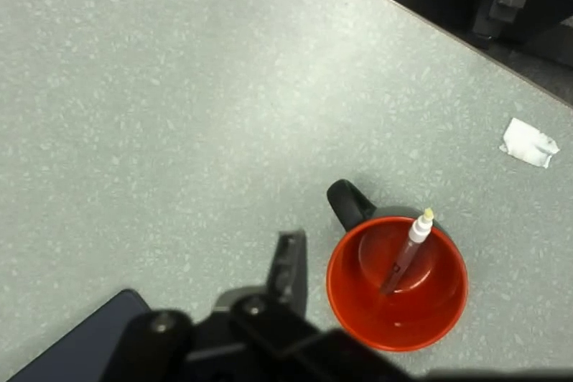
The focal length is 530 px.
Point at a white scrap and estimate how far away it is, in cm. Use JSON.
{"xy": [530, 143], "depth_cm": 38.9}
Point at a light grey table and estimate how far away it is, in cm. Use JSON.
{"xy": [167, 106], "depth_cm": 42.9}
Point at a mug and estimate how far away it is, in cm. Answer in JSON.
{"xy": [399, 328], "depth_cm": 36.5}
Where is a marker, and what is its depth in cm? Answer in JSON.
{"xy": [411, 248], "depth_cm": 33.0}
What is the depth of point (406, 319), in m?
0.376
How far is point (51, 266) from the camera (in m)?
0.463
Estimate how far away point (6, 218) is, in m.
0.462
